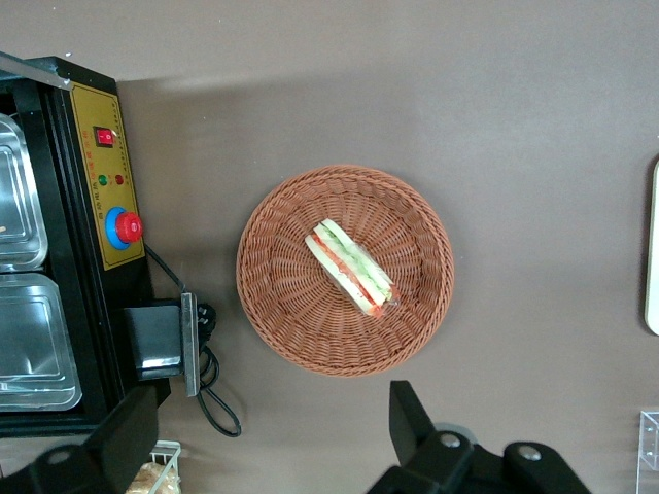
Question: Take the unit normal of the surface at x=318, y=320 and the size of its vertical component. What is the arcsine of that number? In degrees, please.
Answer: 89

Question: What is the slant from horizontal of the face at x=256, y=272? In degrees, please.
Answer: 57

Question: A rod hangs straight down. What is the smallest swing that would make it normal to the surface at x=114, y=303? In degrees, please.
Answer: 87

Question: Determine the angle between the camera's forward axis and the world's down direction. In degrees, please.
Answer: 11

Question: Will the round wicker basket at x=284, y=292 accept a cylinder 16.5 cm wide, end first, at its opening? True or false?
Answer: true

